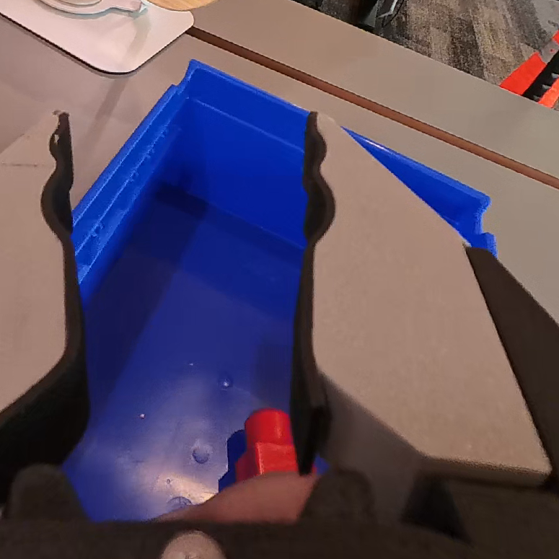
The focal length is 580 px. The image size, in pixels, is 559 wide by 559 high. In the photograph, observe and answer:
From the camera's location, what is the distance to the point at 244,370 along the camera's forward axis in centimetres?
36.7

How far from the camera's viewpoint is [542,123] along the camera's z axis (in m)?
0.725

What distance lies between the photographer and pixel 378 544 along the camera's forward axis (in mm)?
59

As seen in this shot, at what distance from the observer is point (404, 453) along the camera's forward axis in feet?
0.232

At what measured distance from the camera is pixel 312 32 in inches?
25.92

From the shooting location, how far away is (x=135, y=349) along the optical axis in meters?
0.342
